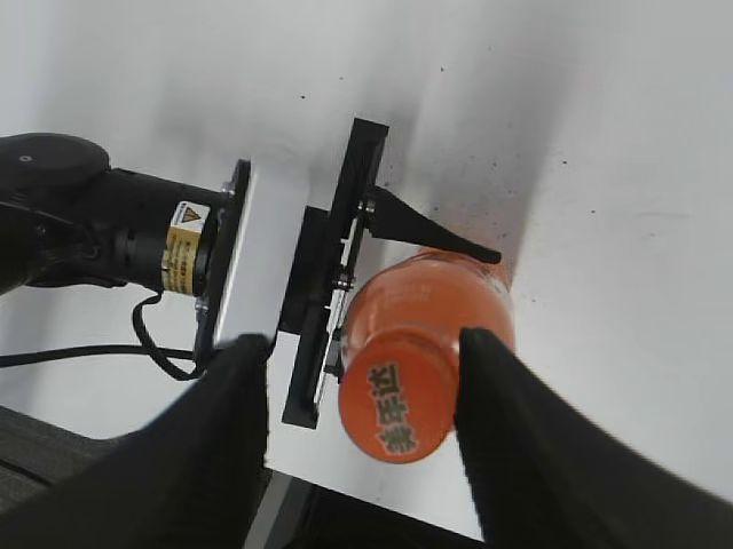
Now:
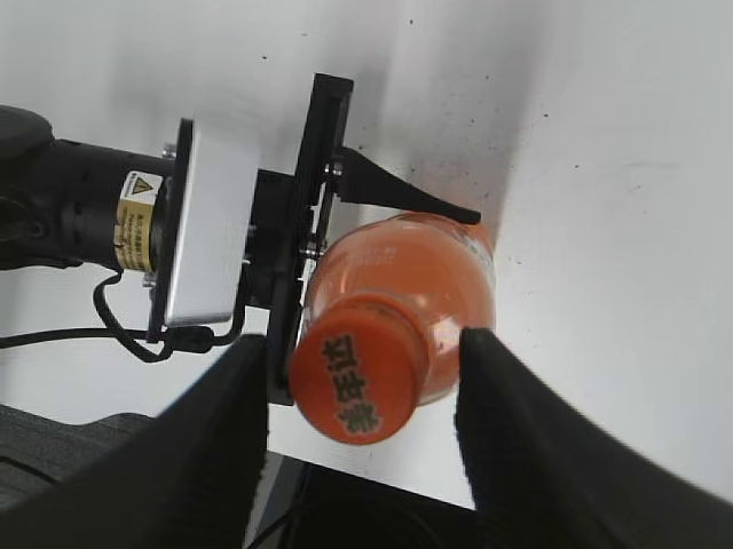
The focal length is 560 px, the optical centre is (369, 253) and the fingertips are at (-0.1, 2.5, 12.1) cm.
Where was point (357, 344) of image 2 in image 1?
[400, 373]
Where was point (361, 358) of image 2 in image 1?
[403, 385]
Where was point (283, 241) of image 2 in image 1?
[317, 272]
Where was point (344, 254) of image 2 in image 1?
[381, 289]
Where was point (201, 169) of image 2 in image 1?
[256, 206]
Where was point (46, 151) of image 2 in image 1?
[102, 179]
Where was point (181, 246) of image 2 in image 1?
[233, 274]
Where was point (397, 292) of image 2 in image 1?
[434, 322]
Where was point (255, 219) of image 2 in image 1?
[299, 251]
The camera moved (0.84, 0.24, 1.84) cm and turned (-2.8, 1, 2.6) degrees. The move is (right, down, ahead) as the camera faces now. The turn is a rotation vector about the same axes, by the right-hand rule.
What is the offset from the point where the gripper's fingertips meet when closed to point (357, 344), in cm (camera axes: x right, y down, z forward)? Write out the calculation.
Match in image 1: (400, 373)
Lens distortion: small
With the camera's turn undone = (400, 373) rotated by (2.8, -1, -2.6) degrees = (395, 343)
Shift in x = 395 - 357 = 38 px
Pixels from centre = 395 - 369 = 26 px
Depth = (focal length * move right - pixels from centre * move ahead) / shift = (560 * 0.84 - 26 * 1.84) / 38 = (470.4 - 47.84) / 38 = 422.56 / 38 = 11.1 cm
Right of the camera = (x - centre x) * depth / focal length = (357 - 369) * 11.1 / 560 = -0.2 cm
Down from the camera = (y - centre y) * depth / focal length = (344 - 253) * 11.1 / 560 = 1.8 cm
Offset = (right, down, depth) - fingertips = (-0.2, 1.8, 11.1) - (-0.1, 2.5, 12.1) = (-0.1, -0.7, -1.0) cm
Between the fingers? maybe
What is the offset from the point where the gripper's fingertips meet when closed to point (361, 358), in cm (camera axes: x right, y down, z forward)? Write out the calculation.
Match in image 1: (403, 385)
Lens distortion: small
With the camera's turn undone = (403, 385) rotated by (2.8, -1, -2.6) degrees = (398, 355)
Shift in x = 398 - 361 = 37 px
Pixels from centre = 398 - 369 = 29 px
Depth = (focal length * move right - pixels from centre * move ahead) / shift = (560 * 0.84 - 29 * 1.84) / 37 = (470.4 - 53.36) / 37 = 417.04 / 37 = 11.3 cm
Right of the camera = (x - centre x) * depth / focal length = (361 - 369) * 11.3 / 560 = -0.2 cm
Down from the camera = (y - centre y) * depth / focal length = (358 - 253) * 11.3 / 560 = 2.1 cm
Offset = (right, down, depth) - fingertips = (-0.2, 2.1, 11.3) - (-0.1, 2.5, 12.1) = (-0.1, -0.4, -0.8) cm
Between the fingers? yes
